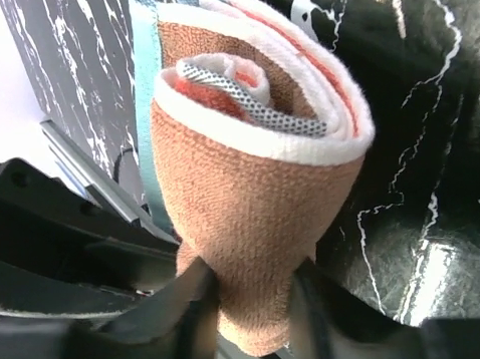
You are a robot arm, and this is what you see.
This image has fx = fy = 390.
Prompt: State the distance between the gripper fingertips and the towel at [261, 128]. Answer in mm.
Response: About 70 mm straight-line.

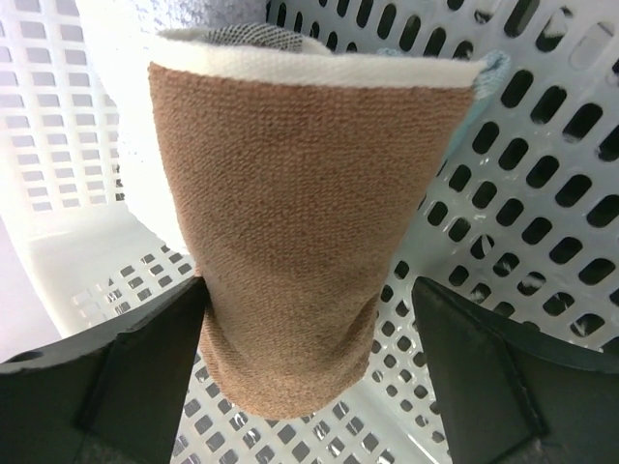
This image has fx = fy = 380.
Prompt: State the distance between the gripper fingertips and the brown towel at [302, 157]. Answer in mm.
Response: About 80 mm straight-line.

